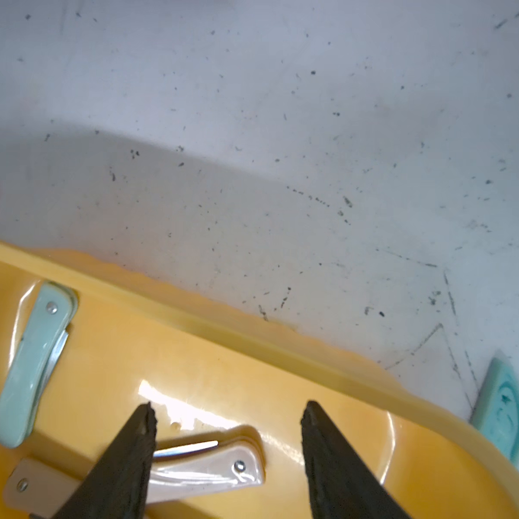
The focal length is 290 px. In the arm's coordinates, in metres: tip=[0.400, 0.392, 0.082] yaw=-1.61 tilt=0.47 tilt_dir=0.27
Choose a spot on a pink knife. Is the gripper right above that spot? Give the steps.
Pink knife: at (208, 467)
Spot straight below the gripper: (242, 357)
Gap right in the picture ≈ -0.017 m
Gap up in the picture ≈ -0.053 m
Picture right, in the arm's axes = (cos(yaw), sin(yaw)) = (cos(-1.61), sin(-1.61)) = (-0.039, -0.999)
Picture up, in the arm's axes = (-sin(yaw), cos(yaw)) = (0.999, -0.039)
Move = gap right × picture right + gap up × picture up = -0.017 × (-0.039, -0.999) + (-0.053) × (0.999, -0.039) = (-0.052, 0.019) m
New position = tip + move = (0.400, 0.392) + (-0.052, 0.019) = (0.348, 0.411) m
Distance to move = √((-0.052)² + 0.019²) = 0.055 m
Lined up (within 0.02 m)? 0.055 ≥ 0.02, so no
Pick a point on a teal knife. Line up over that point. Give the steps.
Teal knife: at (31, 365)
Spot straight below the gripper: (242, 357)
Gap right in the picture ≈ -0.116 m
Gap up in the picture ≈ -0.008 m
Picture right, in the arm's axes = (cos(yaw), sin(yaw)) = (cos(-1.61), sin(-1.61)) = (-0.039, -0.999)
Picture up, in the arm's axes = (-sin(yaw), cos(yaw)) = (0.999, -0.039)
Move = gap right × picture right + gap up × picture up = -0.116 × (-0.039, -0.999) + (-0.008) × (0.999, -0.039) = (-0.003, 0.116) m
New position = tip + move = (0.400, 0.392) + (-0.003, 0.116) = (0.397, 0.508) m
Distance to move = √((-0.003)² + 0.116²) = 0.116 m
Lined up already (within 0.02 m)? 0.116 ≥ 0.02, so no
